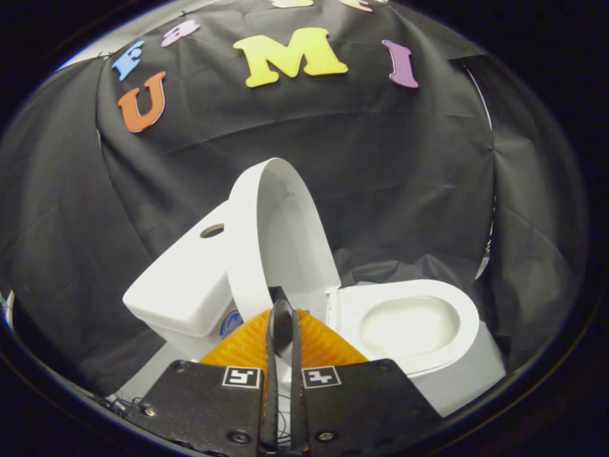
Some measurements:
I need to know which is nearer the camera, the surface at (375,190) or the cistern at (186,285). The cistern at (186,285).
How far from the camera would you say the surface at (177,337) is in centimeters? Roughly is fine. ~17 centimetres.
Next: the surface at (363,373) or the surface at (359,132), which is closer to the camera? The surface at (363,373).
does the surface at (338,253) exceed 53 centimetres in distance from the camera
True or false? True.
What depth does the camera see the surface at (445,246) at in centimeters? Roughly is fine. ~93 centimetres.
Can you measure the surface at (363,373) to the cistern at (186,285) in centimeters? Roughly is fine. ~18 centimetres.
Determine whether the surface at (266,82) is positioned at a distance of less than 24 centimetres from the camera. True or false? False.
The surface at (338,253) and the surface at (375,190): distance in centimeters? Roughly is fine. ~45 centimetres.
